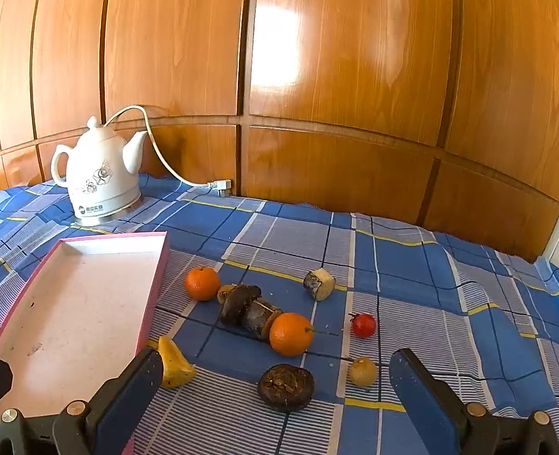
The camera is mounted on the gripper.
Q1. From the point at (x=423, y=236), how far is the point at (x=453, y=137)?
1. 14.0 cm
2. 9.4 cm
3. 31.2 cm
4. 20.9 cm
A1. 4. 20.9 cm

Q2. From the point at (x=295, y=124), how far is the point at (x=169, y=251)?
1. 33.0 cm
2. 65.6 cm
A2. 1. 33.0 cm

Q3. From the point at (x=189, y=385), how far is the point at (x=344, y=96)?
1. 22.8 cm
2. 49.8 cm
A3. 2. 49.8 cm

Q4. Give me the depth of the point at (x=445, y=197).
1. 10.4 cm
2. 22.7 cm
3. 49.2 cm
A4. 3. 49.2 cm

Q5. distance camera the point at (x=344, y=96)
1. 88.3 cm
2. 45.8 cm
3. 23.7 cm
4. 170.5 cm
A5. 2. 45.8 cm

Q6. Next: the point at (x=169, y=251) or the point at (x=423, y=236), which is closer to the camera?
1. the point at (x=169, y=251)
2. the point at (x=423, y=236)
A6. 1. the point at (x=169, y=251)

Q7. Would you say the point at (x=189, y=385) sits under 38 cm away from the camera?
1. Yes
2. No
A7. 1. Yes

